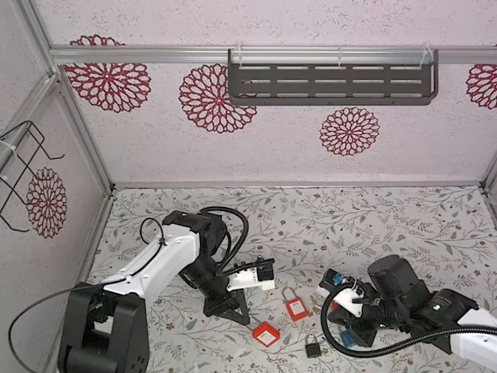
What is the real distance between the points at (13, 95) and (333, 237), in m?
0.814
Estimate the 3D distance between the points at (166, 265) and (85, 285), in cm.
11.1
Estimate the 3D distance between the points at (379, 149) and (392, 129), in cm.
7.7
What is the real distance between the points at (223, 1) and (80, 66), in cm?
39.3
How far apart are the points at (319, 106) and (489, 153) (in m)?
0.545
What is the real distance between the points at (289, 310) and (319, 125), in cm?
51.7
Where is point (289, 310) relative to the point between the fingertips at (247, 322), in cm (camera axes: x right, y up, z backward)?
9.0, -0.5, -13.6
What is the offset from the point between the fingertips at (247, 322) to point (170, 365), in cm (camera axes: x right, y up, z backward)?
-17.4, -11.1, -6.5
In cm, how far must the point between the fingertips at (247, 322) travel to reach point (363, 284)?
25.6
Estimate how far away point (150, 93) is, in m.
1.037
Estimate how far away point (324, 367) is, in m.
0.890
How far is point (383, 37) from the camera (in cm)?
93.5
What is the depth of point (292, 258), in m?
1.064
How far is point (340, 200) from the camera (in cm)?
120.3
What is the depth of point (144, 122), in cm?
109.8
